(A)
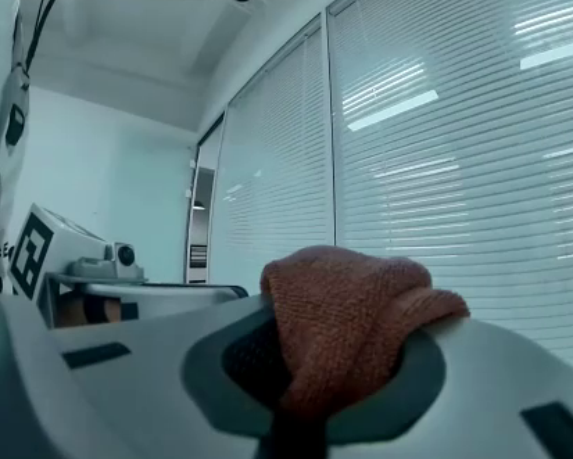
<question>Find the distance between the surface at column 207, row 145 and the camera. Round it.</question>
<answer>Roughly 188 cm.</answer>
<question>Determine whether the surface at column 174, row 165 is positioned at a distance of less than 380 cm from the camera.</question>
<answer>Yes.</answer>
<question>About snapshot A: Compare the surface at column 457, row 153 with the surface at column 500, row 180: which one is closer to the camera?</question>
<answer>The surface at column 500, row 180, by the look of it.</answer>
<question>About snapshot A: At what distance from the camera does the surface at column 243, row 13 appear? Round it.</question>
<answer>Estimated at 122 cm.</answer>
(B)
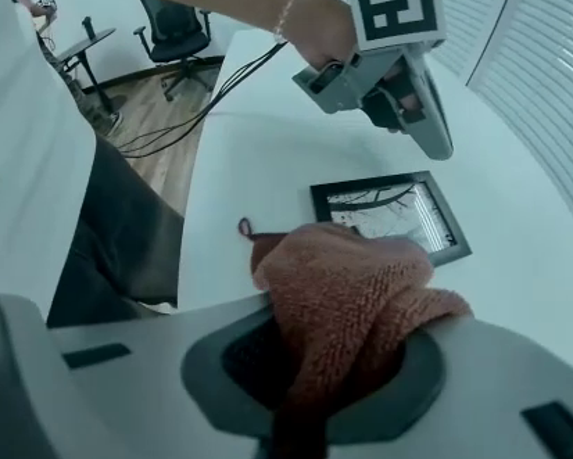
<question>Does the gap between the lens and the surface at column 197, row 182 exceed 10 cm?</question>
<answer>Yes.</answer>
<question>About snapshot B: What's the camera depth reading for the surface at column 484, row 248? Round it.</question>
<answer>18 cm from the camera.</answer>
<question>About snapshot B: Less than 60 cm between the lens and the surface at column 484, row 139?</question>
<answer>Yes.</answer>
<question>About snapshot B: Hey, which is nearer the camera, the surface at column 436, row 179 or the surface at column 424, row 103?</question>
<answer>The surface at column 424, row 103 is the nearer one.</answer>
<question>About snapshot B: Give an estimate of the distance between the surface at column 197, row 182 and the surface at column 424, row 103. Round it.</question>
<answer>I get 26 cm.</answer>
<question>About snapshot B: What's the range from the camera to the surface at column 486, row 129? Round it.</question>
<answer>25 cm.</answer>
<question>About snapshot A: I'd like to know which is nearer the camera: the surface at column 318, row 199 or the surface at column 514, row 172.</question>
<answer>The surface at column 514, row 172.</answer>
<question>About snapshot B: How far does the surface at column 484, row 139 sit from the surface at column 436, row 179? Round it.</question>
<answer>17 cm</answer>
